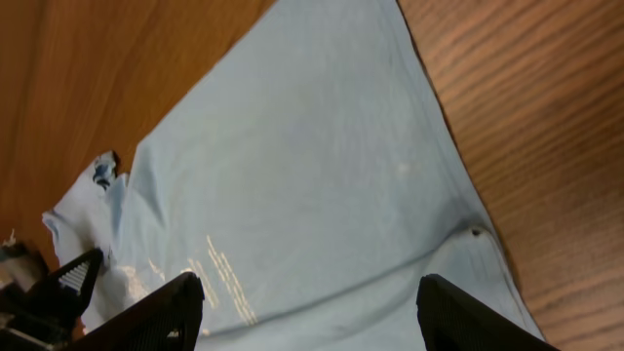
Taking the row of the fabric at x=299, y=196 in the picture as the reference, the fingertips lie below it.
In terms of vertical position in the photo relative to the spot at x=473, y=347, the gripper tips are further up.
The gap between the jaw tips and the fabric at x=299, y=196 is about 174 millimeters.
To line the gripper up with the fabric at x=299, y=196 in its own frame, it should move 9 millimeters to the left and 57 millimeters down.
